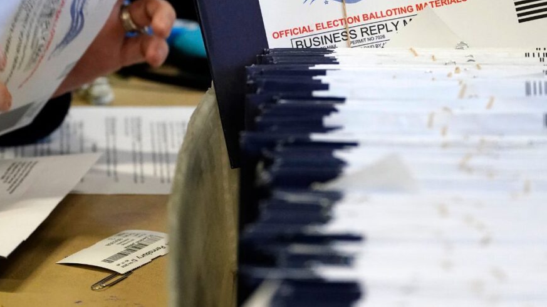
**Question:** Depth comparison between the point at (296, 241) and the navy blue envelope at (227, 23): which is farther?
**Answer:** That's the navy blue envelope at (227, 23).

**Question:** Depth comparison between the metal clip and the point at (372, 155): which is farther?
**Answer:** That's the metal clip.

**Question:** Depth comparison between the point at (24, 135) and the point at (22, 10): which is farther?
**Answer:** That's the point at (24, 135).

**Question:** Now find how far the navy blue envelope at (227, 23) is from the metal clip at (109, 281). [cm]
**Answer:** ~18.0 centimeters

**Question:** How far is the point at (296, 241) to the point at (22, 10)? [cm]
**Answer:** I'd say 30.4 centimeters.

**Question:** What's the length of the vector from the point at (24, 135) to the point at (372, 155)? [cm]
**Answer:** Estimated: 42.7 centimeters.

